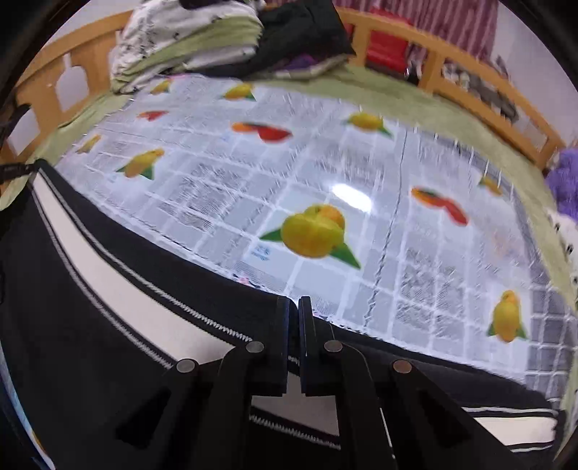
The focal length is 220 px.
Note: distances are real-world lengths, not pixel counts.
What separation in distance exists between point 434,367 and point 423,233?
0.436 ft

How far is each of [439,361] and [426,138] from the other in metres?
0.35

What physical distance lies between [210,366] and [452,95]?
3.215 feet

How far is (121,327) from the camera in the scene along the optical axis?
122 millimetres

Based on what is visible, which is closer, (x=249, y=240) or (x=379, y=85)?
(x=249, y=240)

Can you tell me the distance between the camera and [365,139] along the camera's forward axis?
0.934 ft

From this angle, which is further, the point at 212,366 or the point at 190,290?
the point at 190,290

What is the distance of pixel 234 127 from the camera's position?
0.878 ft

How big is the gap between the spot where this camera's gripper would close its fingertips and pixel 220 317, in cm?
5.1

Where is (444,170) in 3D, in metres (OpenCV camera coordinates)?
(0.227, -0.114, 0.267)

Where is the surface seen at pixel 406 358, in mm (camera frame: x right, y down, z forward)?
(80, 81, 130)

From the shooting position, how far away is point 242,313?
0.14 m

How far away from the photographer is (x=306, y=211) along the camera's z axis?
0.21 metres

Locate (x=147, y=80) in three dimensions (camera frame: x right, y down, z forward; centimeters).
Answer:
(-43.3, -48.8, 41.0)

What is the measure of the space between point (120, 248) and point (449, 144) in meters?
0.51

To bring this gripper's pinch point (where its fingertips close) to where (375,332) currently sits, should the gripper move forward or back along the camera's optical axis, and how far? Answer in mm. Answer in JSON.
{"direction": "forward", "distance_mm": 20}

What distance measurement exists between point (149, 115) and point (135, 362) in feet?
1.35

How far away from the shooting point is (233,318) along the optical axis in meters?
0.14

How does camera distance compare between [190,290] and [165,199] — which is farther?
[165,199]

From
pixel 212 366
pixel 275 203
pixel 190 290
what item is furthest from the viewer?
pixel 275 203

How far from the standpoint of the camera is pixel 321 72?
0.48 m

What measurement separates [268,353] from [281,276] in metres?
0.10

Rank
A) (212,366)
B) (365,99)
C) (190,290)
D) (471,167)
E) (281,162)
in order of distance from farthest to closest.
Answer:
(365,99) → (471,167) → (281,162) → (190,290) → (212,366)

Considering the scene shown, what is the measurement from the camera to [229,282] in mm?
154

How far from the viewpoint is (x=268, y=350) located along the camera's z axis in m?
0.08

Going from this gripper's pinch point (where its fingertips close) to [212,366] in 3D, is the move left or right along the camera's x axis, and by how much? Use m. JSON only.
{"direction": "left", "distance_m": 0.031}

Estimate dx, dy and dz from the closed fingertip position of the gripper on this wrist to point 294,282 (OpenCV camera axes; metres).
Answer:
(-0.001, -0.008, 0.040)
